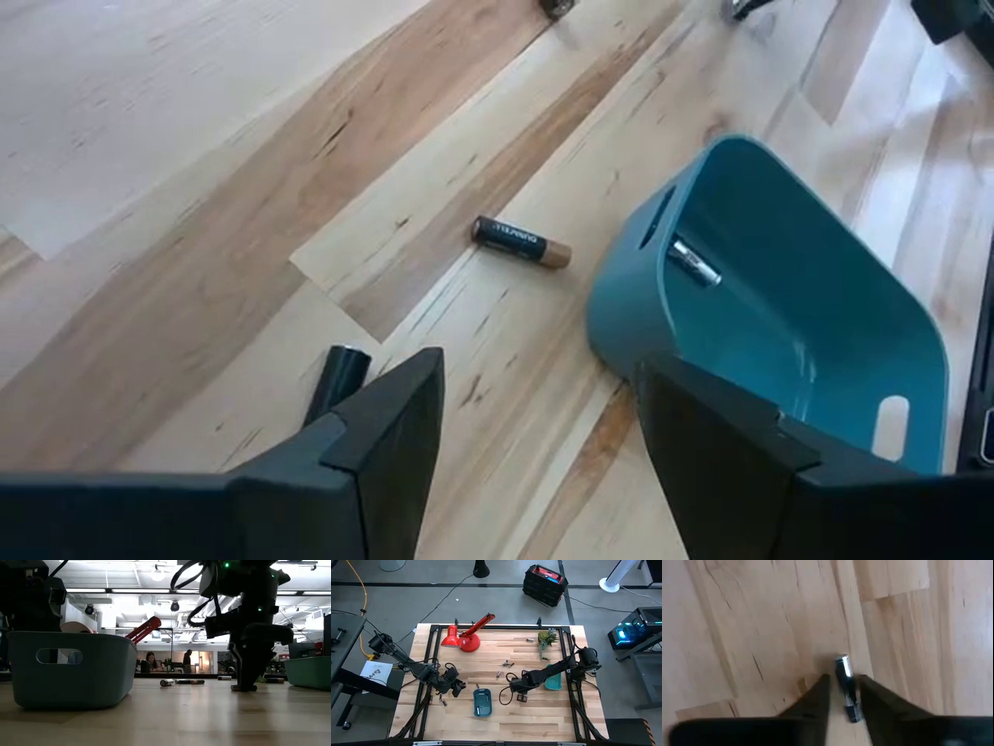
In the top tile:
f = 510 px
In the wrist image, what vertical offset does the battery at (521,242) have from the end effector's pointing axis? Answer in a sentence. In the gripper's frame, the battery at (521,242) sits relative to its pointing line, up or down, at 0.1 centimeters up.
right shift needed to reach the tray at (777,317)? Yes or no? Yes
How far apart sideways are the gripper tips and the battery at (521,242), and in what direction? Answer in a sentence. To be in line with the battery at (521,242), the fingertips should slide 0.2 centimeters to the left.
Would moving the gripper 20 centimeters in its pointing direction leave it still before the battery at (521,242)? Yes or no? No
